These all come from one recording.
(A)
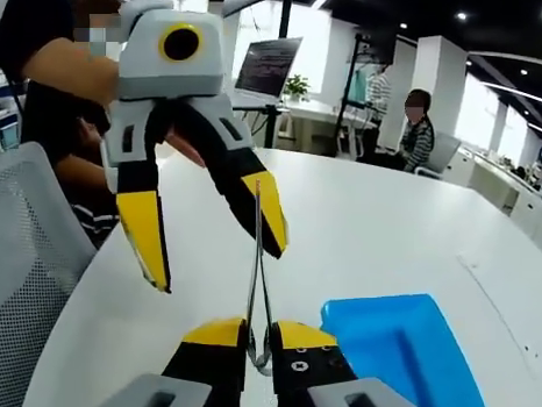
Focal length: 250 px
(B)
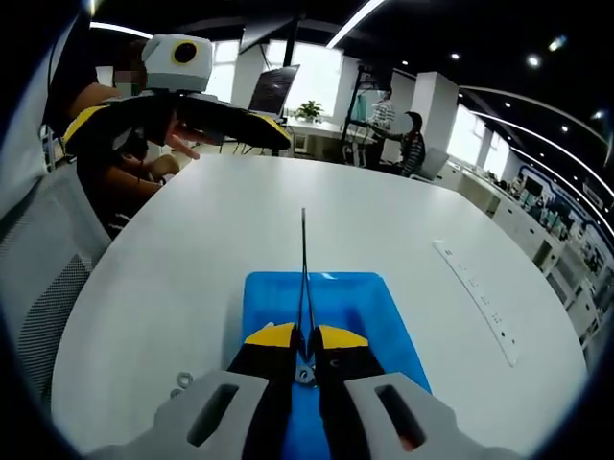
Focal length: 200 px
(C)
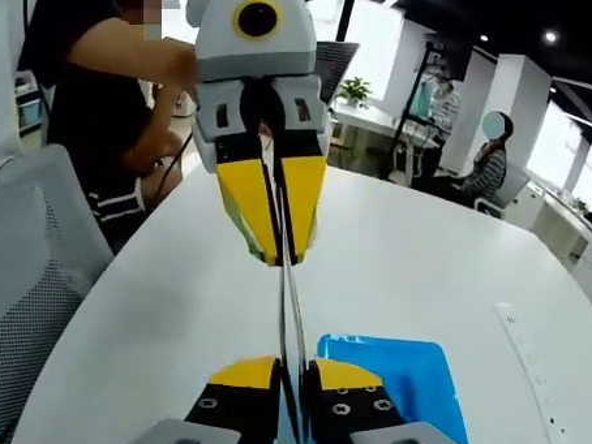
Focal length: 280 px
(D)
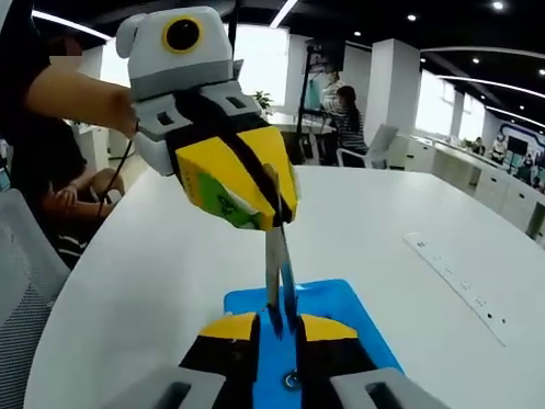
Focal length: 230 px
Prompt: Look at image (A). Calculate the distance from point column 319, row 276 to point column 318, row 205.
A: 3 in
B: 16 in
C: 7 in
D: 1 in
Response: C

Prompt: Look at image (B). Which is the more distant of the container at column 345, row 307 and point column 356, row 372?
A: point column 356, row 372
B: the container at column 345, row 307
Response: B

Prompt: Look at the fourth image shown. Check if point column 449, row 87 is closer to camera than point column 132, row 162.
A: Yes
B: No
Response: B

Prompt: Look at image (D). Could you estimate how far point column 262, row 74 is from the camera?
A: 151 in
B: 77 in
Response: A

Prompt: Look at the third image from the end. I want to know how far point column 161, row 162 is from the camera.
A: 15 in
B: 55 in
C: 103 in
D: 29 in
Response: D

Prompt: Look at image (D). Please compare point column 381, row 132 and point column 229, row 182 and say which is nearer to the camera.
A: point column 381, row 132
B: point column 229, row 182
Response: B

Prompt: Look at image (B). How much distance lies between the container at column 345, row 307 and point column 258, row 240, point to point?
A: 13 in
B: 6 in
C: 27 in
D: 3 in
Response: B

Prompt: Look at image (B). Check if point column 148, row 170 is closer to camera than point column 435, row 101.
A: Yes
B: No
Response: A

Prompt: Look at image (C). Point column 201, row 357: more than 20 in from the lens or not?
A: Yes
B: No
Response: B

